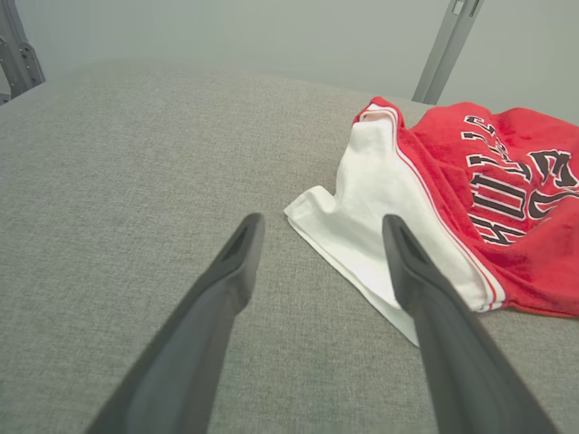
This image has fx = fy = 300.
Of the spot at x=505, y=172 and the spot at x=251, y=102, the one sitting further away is the spot at x=251, y=102.
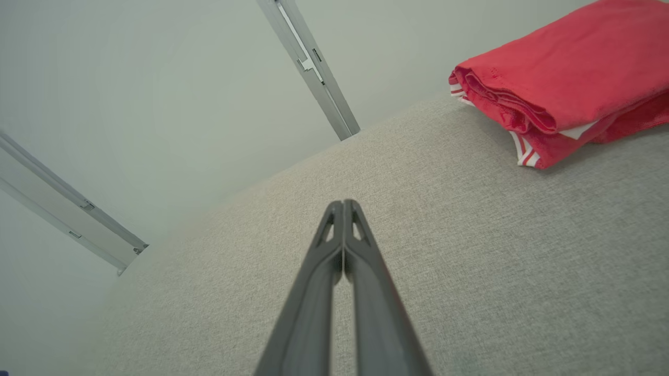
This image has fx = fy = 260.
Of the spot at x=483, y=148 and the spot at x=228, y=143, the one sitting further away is the spot at x=228, y=143.
